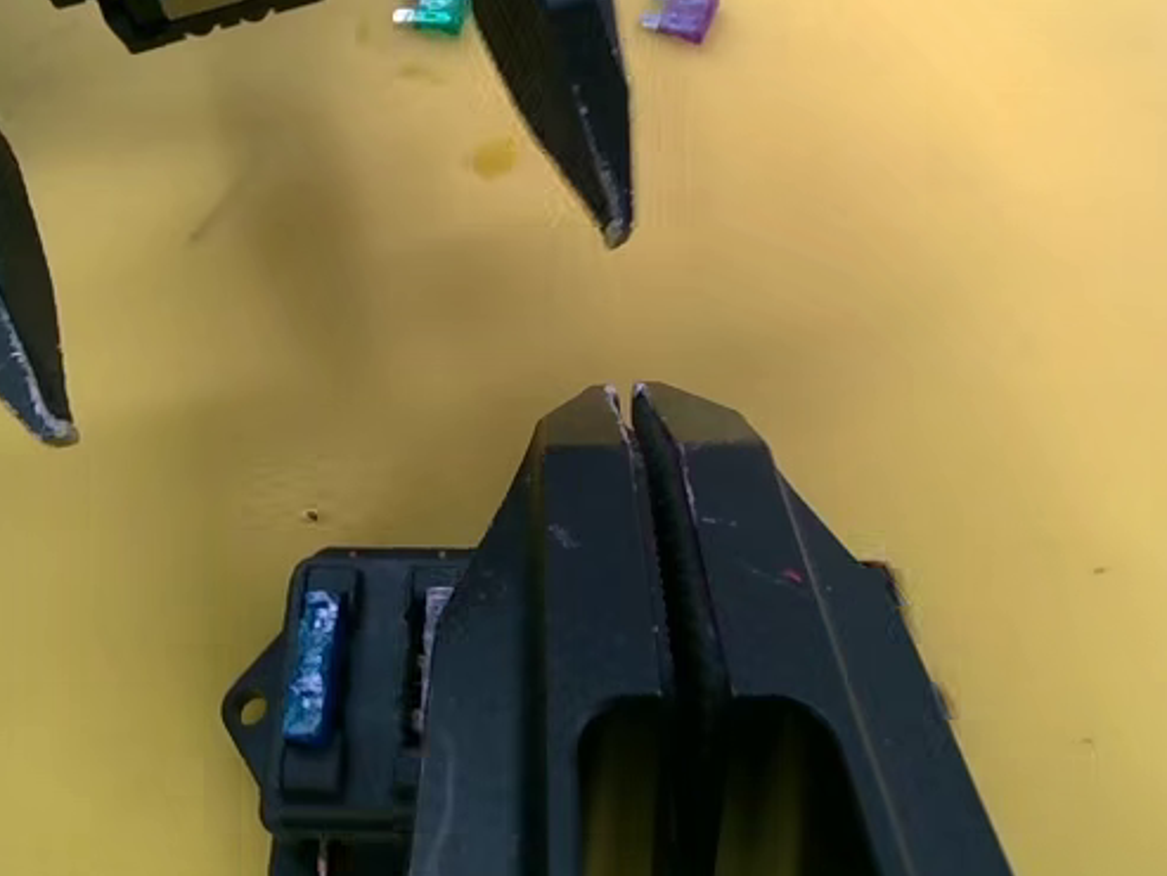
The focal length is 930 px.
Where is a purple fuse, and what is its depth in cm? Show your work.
Pixel: (680, 10)
Opposite edges: (642, 12), (716, 18)
Apparent span = sqrt((716 - 642)^2 + (18 - 12)^2) = 74 px
True span ≈ 1.9 cm
Distance from the camera = focal length * true span / apparent span = 930 * 1.9 / 74 = 23.9 cm
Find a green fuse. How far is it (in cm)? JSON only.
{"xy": [432, 5], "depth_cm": 23.1}
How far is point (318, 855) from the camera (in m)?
0.127
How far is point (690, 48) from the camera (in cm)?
23.1
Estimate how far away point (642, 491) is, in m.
0.076
